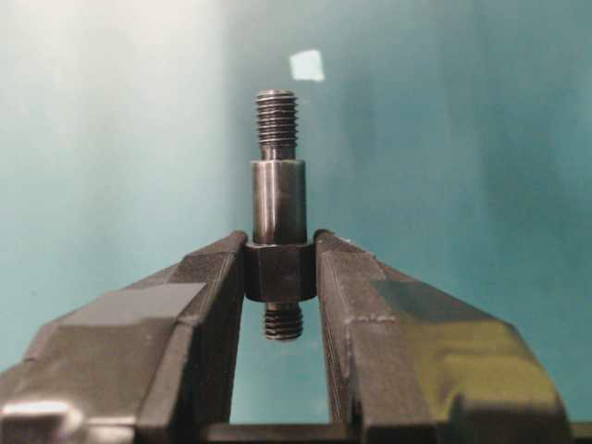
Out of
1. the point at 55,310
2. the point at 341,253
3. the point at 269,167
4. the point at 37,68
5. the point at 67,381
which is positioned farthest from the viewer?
the point at 37,68

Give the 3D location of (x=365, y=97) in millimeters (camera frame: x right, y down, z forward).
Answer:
(28, -51, 230)

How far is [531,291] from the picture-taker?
208 mm

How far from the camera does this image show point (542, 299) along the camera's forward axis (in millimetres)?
208

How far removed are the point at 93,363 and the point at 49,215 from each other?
0.568 feet

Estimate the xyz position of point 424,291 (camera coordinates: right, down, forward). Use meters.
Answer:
(0.022, 0.010, 0.099)

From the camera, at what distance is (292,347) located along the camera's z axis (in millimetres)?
211

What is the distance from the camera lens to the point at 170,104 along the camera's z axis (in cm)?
23.6

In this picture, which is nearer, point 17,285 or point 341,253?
point 341,253

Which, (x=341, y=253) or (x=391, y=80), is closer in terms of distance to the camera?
(x=341, y=253)

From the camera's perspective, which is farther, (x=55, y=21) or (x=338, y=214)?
(x=55, y=21)

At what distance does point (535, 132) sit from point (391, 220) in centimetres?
6.3

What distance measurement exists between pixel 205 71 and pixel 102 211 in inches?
2.68

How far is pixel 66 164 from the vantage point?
23.4 cm

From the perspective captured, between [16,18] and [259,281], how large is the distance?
176 millimetres

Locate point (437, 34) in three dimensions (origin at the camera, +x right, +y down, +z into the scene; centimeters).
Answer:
(5.7, -7.6, 23.3)

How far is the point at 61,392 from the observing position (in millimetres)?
67

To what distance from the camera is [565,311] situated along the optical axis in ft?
0.68

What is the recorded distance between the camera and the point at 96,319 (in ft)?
0.27

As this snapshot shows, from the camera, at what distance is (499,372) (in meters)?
0.07

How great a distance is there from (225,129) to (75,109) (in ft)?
0.20

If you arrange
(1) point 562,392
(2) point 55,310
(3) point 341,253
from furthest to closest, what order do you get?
(2) point 55,310 > (1) point 562,392 > (3) point 341,253
